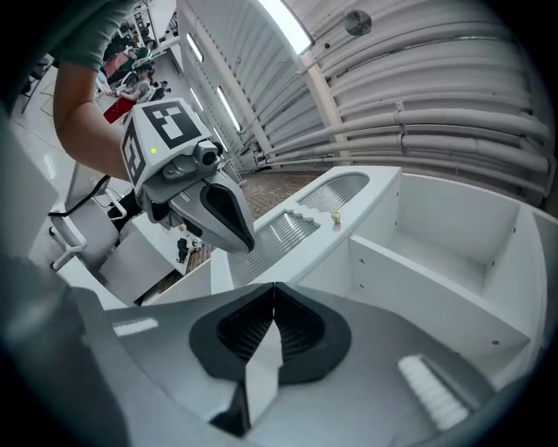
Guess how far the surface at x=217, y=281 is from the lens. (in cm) 31 cm
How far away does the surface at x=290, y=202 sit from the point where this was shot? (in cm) 48 cm
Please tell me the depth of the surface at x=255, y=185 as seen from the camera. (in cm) 254 cm
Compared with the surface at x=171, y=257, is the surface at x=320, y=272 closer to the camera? yes
